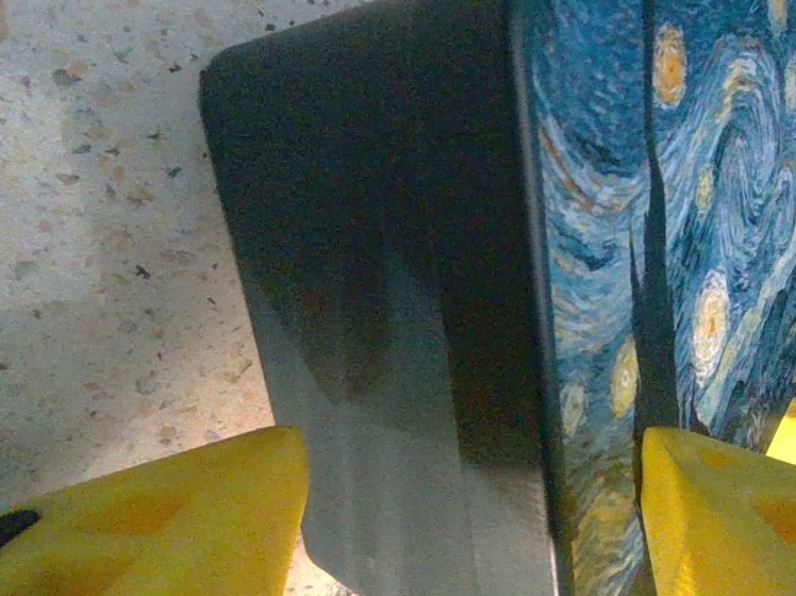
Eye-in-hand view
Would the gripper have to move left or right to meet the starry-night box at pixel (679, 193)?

Confirmed: right.

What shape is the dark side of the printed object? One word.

Rectangular

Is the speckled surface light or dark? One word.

Light

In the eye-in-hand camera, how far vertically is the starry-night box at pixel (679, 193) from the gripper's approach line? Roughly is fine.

You need 0.04 m up.

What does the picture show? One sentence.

Two yellow gripper fingers are on either side of a dark box-like object with a swirling blue and yellow Starry Night print, above a pale speckled surface.

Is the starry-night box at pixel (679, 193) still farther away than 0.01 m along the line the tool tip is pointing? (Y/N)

Y

